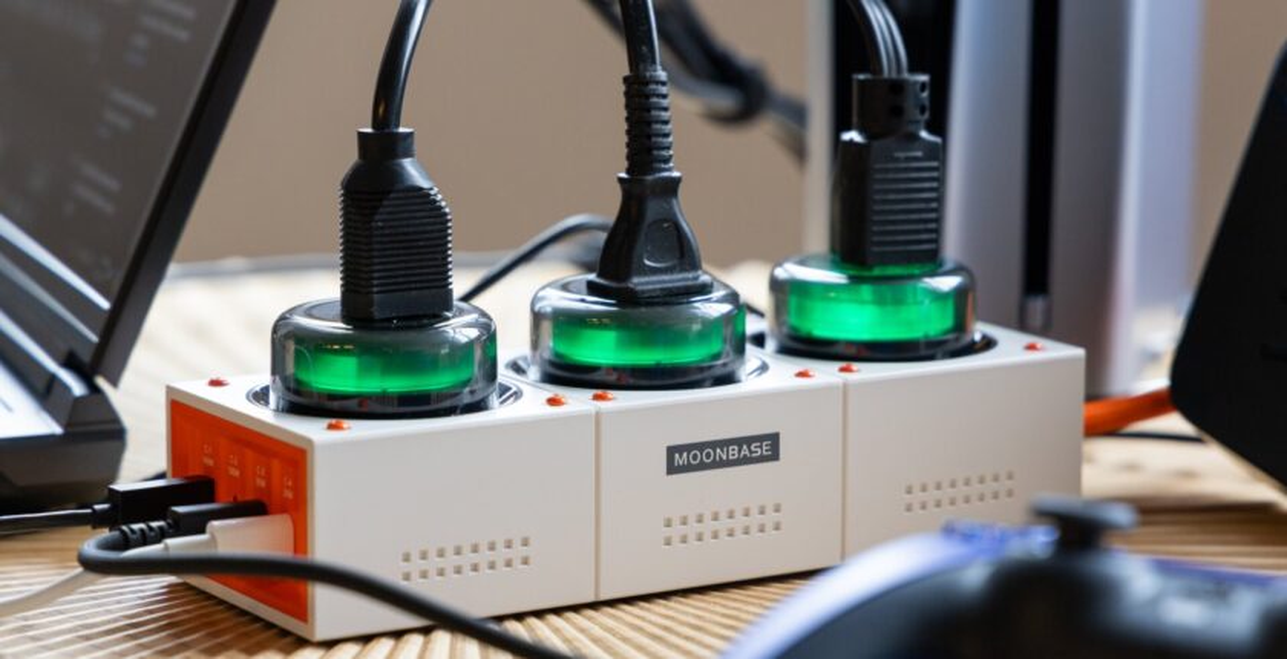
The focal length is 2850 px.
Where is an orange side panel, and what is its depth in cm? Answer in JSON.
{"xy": [247, 481], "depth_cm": 62.0}
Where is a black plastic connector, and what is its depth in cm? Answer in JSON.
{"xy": [648, 207], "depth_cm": 64.2}
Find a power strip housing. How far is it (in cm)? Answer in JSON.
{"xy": [635, 480], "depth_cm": 62.7}
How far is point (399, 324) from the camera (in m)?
0.618
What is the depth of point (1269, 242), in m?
0.696
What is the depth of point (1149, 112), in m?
0.826
